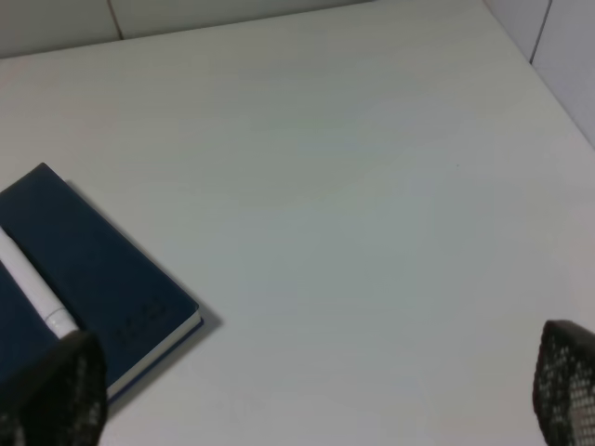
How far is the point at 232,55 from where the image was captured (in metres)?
0.64

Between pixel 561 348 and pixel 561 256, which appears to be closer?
pixel 561 348

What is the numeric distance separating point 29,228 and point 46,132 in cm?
14.4

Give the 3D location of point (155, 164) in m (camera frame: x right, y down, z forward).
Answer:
(-0.134, -0.055, 0.529)

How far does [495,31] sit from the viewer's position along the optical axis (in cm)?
64.8

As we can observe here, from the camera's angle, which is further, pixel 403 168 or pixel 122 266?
pixel 403 168

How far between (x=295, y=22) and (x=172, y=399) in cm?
46.8

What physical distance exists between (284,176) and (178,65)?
0.696 feet

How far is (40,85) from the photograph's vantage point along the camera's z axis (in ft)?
2.01

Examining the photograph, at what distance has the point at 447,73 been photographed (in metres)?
0.60

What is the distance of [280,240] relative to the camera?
46.7 cm

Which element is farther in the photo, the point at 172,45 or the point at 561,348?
the point at 172,45

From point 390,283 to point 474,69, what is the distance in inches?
11.54

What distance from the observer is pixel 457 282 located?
1.426ft

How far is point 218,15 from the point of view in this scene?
26.44 inches

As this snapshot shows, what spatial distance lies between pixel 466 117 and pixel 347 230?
0.609ft

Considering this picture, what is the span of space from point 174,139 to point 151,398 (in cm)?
26.0

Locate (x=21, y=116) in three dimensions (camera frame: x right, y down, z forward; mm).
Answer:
(-282, -109, 581)

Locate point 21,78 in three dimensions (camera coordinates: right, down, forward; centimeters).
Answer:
(-30.3, -15.9, 62.4)

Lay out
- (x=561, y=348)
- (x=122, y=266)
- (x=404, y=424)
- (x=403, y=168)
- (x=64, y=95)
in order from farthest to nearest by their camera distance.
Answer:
(x=64, y=95) > (x=403, y=168) > (x=122, y=266) > (x=404, y=424) > (x=561, y=348)

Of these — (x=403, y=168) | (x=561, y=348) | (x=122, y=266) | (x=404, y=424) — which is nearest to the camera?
(x=561, y=348)

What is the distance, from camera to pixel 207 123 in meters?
0.56

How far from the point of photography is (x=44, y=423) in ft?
0.29
